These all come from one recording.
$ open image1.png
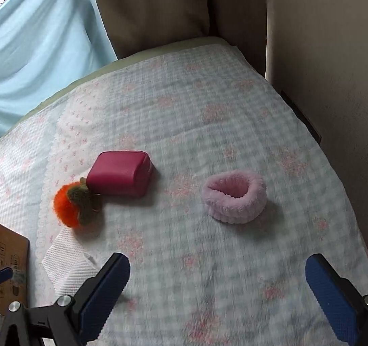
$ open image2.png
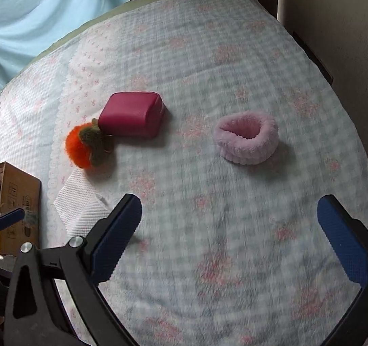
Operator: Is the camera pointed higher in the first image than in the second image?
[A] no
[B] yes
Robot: B
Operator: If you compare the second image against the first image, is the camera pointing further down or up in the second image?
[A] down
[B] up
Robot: A
